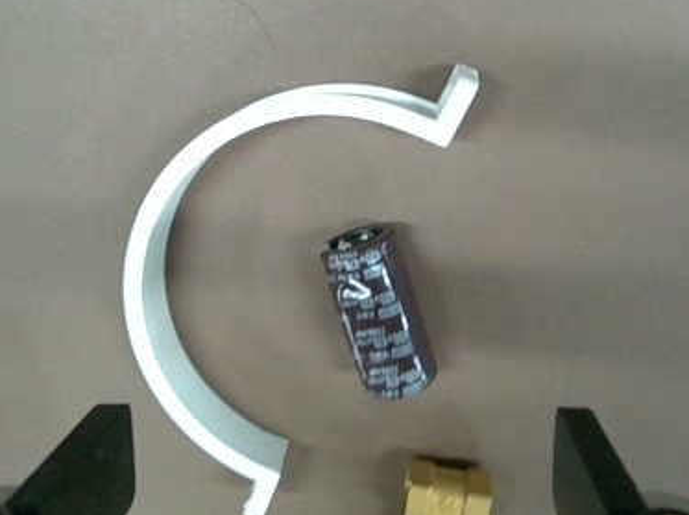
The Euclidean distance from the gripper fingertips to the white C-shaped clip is 14.0 centimetres.
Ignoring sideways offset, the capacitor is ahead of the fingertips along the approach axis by 9.9 centimetres.
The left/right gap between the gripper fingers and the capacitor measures 0.6 centimetres to the right.
